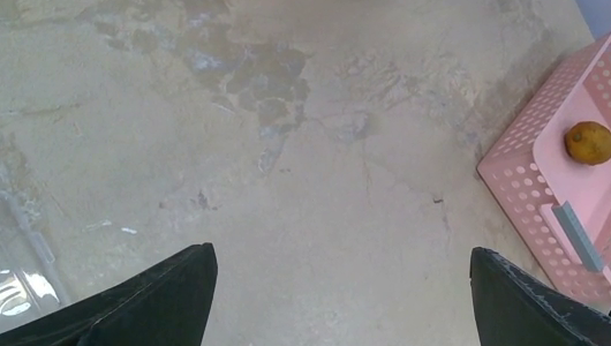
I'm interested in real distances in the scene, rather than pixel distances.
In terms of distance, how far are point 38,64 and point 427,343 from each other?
14.49 inches

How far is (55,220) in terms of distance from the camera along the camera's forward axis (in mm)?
323

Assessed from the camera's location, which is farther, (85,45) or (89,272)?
(85,45)

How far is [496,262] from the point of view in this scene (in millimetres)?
123

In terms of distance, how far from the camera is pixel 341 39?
46.0 centimetres

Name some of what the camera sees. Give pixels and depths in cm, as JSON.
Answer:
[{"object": "pink basket", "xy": [518, 142], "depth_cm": 47.2}]

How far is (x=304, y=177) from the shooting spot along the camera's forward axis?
16.19 inches

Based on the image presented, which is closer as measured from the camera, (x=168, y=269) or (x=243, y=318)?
(x=168, y=269)

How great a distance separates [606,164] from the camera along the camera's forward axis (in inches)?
24.55

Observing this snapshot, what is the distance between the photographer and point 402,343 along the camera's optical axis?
42.0cm

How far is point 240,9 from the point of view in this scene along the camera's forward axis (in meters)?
0.417

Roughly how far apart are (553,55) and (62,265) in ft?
1.986

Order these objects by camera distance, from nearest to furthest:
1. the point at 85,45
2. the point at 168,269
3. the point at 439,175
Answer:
the point at 168,269, the point at 85,45, the point at 439,175

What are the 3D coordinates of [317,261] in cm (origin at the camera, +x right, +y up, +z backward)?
(1.1, -7.1, -40.0)

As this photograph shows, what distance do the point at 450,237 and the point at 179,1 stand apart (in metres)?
0.316

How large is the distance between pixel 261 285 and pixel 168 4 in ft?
0.731

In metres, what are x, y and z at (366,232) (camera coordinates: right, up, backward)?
(0.053, -0.052, -0.427)

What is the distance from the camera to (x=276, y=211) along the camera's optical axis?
0.392m
